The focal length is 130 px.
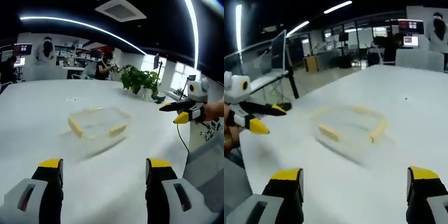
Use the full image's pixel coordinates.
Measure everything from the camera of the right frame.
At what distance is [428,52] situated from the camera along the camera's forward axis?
29.32 inches

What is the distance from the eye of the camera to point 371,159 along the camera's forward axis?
26.3 cm

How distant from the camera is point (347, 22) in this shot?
458.2 cm

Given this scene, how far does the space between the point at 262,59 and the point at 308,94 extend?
5.363 meters

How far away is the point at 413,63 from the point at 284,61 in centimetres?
96.5

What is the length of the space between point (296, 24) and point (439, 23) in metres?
5.268

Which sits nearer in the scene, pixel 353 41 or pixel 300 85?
pixel 300 85

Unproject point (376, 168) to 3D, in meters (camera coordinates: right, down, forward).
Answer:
(0.082, 0.119, 0.239)

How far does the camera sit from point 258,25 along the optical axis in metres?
3.250

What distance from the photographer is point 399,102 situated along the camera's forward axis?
0.445m

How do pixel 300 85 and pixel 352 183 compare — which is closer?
pixel 352 183

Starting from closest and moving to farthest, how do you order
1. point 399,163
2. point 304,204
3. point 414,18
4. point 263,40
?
point 304,204 → point 399,163 → point 414,18 → point 263,40

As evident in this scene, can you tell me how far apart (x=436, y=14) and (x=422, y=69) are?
2.083 meters

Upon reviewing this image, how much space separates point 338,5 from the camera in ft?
10.761

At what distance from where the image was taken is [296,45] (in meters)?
5.007

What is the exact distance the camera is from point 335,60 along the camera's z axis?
5.044 metres

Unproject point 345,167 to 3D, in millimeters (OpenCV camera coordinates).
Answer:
(18, 121, 261)
